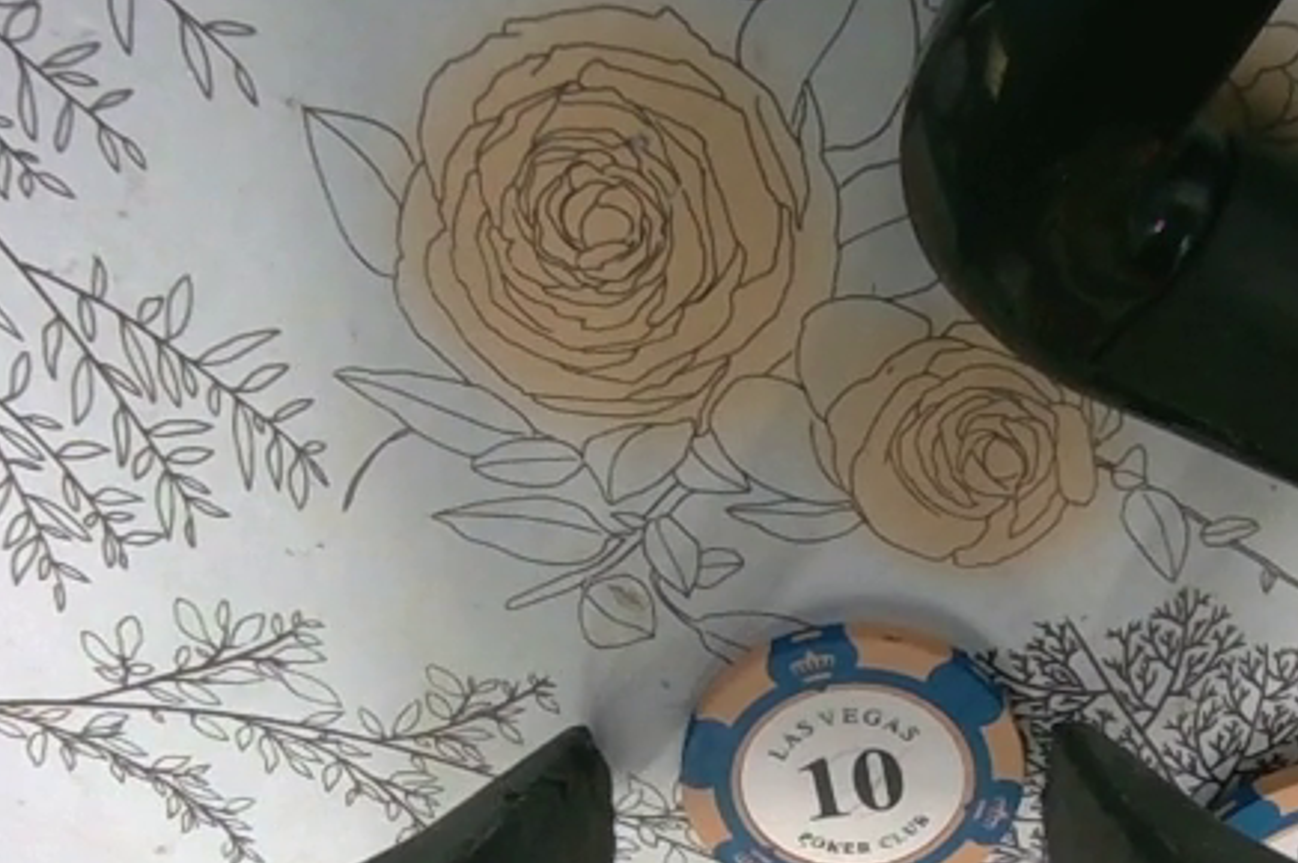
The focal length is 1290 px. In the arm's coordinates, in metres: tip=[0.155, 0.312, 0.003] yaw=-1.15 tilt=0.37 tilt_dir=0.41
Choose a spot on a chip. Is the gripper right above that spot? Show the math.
Chip: pixel (852, 751)
Spot straight below the gripper: (826, 752)
Error right in the picture ≈ 0.004 m
Error up in the picture ≈ 0.001 m
Picture right, in the arm's axes = (cos(yaw), sin(yaw)) = (cos(-1.15), sin(-1.15)) = (0.408, -0.913)
Picture up, in the arm's axes = (-sin(yaw), cos(yaw)) = (0.913, 0.408)
Move = error right * picture right + error up * picture up = 0.004 * (0.408, -0.913) + 0.001 * (0.913, 0.408) = (0.003, -0.003) m
Goal = tip + move = (0.155, 0.312) + (0.003, -0.003) = (0.158, 0.309) m
Length of the move = sqrt(0.003^2 + (-0.003)^2) = 0.004 m
Lined up (within 0.02 m)? 0.004 < 0.02, so yes
